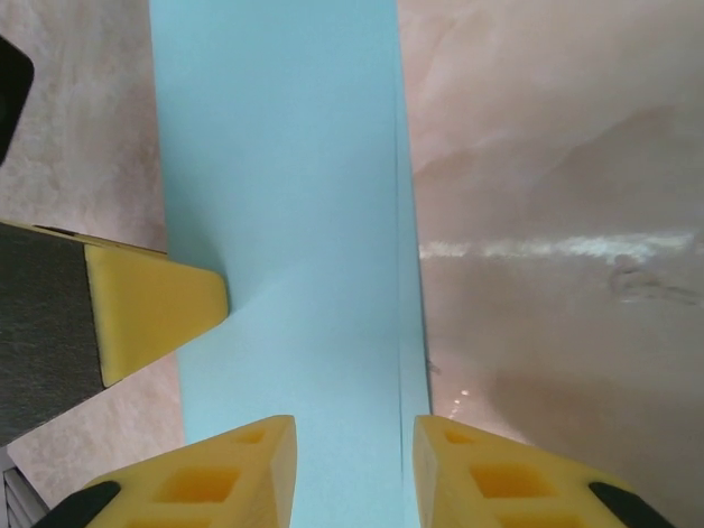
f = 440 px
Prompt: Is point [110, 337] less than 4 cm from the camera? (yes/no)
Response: no

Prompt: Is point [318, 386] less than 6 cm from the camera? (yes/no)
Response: no

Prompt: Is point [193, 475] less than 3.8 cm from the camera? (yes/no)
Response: no

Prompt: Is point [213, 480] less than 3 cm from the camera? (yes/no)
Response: no

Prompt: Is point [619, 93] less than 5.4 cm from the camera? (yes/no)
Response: no

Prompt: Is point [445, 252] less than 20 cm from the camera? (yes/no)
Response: yes

